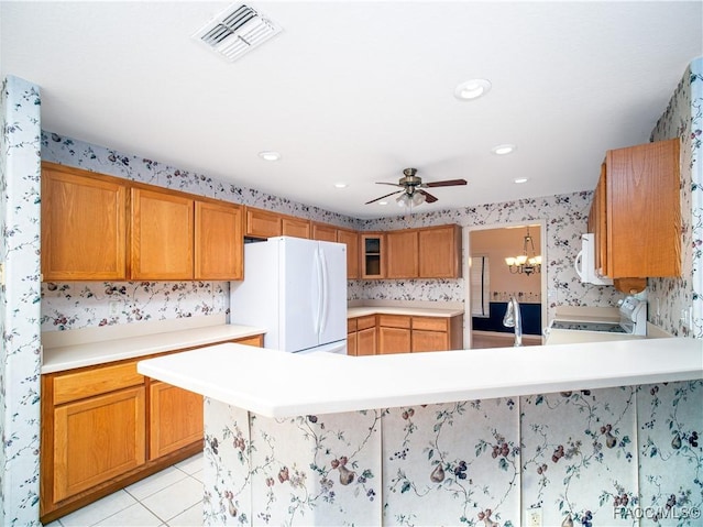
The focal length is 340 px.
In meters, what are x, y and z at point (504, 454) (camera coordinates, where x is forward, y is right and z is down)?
(1.22, 0.55, 0.69)

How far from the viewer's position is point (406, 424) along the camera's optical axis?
3.72 ft

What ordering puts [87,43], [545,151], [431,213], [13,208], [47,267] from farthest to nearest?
[431,213]
[545,151]
[47,267]
[13,208]
[87,43]

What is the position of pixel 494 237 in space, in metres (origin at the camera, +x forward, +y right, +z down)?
(7.63, 3.24, -0.60)

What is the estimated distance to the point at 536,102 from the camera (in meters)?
1.86

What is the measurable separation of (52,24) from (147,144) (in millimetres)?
1209

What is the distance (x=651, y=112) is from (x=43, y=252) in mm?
3648

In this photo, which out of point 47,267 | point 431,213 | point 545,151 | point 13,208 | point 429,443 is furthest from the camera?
point 431,213

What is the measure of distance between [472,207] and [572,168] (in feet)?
5.36

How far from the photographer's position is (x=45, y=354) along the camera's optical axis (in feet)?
6.79

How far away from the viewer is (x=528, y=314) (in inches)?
292

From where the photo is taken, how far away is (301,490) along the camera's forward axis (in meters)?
1.05

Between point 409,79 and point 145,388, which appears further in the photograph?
point 145,388

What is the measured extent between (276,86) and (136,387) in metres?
2.05

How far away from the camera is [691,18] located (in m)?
1.26

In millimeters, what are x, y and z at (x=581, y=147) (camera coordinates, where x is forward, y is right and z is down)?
(2528, 1726, -868)

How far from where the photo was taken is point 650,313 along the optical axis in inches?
88.0

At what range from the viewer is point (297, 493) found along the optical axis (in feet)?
3.49

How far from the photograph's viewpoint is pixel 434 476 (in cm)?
116

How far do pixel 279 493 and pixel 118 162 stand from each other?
2.67 meters

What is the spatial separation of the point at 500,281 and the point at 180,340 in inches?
285

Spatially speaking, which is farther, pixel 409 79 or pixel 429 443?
pixel 409 79

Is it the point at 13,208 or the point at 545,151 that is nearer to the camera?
the point at 13,208
